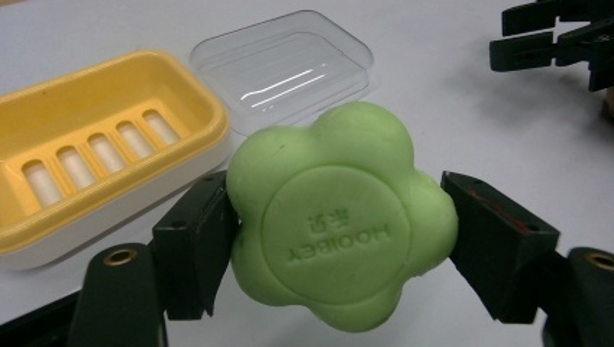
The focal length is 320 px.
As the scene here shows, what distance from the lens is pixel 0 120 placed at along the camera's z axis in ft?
0.73

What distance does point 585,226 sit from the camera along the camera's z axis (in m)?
0.26

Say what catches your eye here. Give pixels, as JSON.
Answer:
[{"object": "green soap", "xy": [341, 217]}]

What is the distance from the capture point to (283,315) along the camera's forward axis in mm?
199

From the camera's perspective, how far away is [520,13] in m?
0.32

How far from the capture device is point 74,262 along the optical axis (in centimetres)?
20.1

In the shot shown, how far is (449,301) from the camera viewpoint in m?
0.22

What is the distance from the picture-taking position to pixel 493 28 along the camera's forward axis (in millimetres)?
423

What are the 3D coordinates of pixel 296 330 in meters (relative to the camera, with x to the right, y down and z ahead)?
(-0.007, 0.098, 0.195)

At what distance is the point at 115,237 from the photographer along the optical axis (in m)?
0.21
